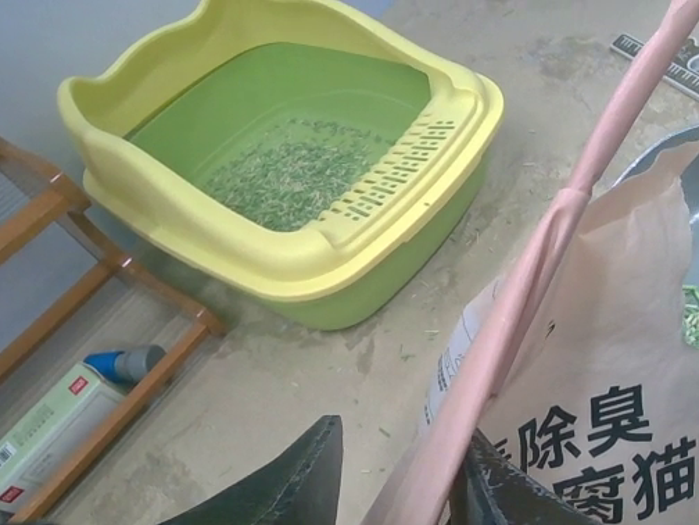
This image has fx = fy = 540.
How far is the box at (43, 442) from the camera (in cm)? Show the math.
Real span ≈ 4.4 cm
Edges: (20, 419), (62, 461)
Span in pixels = sqrt((62 - 20)^2 + (461 - 419)^2) = 59 px
Distance from the camera = focal length * real span / span in pixels = 540 * 4.4 / 59 = 40.3 cm
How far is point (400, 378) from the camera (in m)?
0.419
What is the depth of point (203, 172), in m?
0.609
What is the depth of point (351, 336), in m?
0.451
